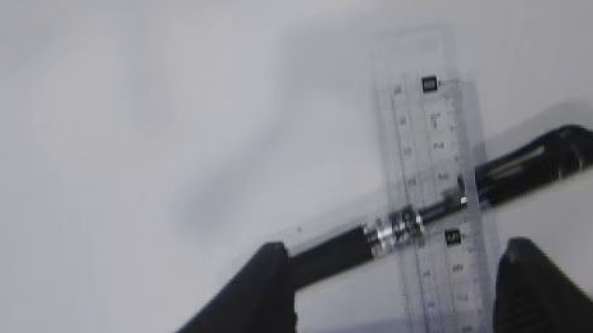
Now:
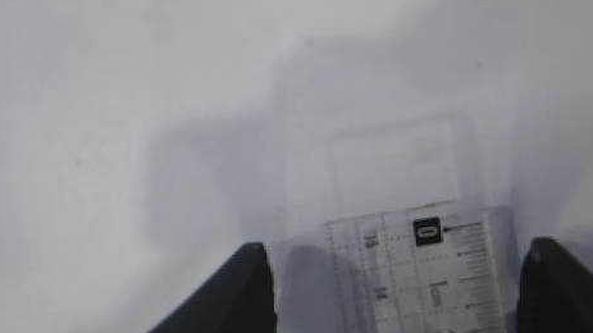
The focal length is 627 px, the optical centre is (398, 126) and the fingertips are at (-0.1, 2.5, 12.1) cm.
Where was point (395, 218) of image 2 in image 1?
[410, 75]
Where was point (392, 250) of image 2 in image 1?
[409, 95]
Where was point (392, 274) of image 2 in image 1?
[409, 109]
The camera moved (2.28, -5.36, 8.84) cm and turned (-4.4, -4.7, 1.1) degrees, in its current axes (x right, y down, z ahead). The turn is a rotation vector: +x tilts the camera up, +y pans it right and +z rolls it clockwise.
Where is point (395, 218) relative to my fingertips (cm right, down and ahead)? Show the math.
Same point in image 1: (410, 75)
Lens distortion: small
Corrected for the turn = (410, 75) rotated by (4.4, 4.7, -1.1) degrees = (461, 25)
Parallax in y = 25 - 218 = -193 px
Pixels from centre = 25 - 126 = -101 px
Depth = (focal length * move down - pixels from centre * move ahead) / parallax = (627 * (-5.36) - (-101) * 8.84) / (-193) = (-3360.72 - (-892.84)) / (-193) = -2467.88 / (-193) = 12.8 cm
Right of the camera = (x - centre x) * depth / focal length = (395 - 398) * 12.8 / 627 = -0.1 cm
Down from the camera = (y - centre y) * depth / focal length = (218 - 126) * 12.8 / 627 = 1.9 cm
Offset = (right, down, depth) - fingertips = (-0.1, 1.9, 12.8) - (-0.1, 2.5, 12.1) = (0.0, -0.6, 0.7) cm
Between the fingers? maybe
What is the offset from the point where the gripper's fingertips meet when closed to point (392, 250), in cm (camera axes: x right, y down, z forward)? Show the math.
Same point in image 1: (409, 95)
Lens distortion: small
Corrected for the turn = (409, 95) rotated by (4.4, 4.7, -1.1) degrees = (460, 45)
Parallax in y = 45 - 250 = -205 px
Pixels from centre = 45 - 126 = -81 px
Depth = (focal length * move down - pixels from centre * move ahead) / parallax = (627 * (-5.36) - (-81) * 8.84) / (-205) = (-3360.72 - (-716.04)) / (-205) = -2644.68 / (-205) = 12.9 cm
Right of the camera = (x - centre x) * depth / focal length = (392 - 398) * 12.9 / 627 = -0.1 cm
Down from the camera = (y - centre y) * depth / focal length = (250 - 126) * 12.9 / 627 = 2.6 cm
Offset = (right, down, depth) - fingertips = (-0.1, 2.6, 12.9) - (-0.1, 2.5, 12.1) = (0.0, 0.1, 0.8) cm
Between the fingers? maybe
